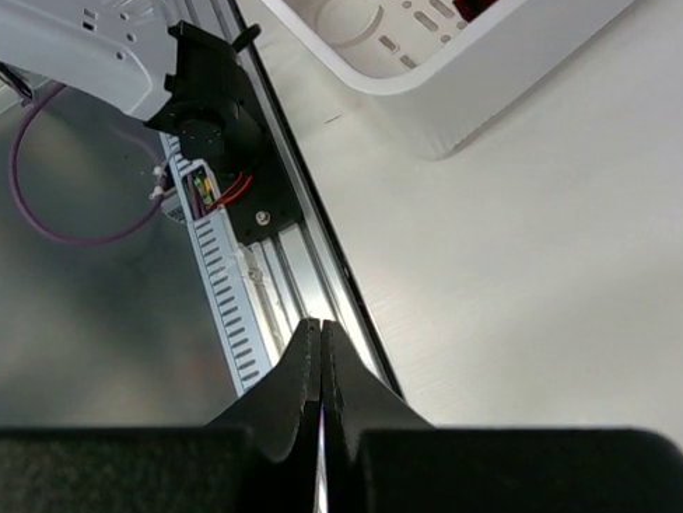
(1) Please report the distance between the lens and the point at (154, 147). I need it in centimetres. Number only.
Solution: 60
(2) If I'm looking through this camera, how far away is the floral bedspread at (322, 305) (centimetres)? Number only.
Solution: not found
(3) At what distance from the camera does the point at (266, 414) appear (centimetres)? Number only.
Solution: 8
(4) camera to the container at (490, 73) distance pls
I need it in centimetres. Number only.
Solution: 38
